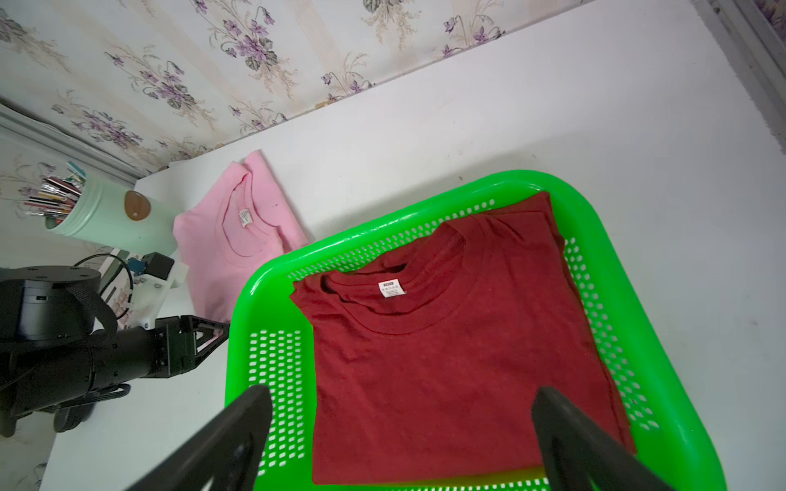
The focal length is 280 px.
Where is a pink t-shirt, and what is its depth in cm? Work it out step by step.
Location: (225, 249)
Edge pixels: (187, 283), (280, 191)
Apparent size = √((280 − 187)² + (283 − 191)²) = 131 px
True size ≈ 22.6 cm
Distance from the camera = focal length × true size ÷ apparent size = 280 × 22.6 ÷ 131 = 48.3 cm
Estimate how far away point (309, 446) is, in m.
0.319
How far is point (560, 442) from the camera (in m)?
0.079
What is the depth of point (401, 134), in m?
0.425
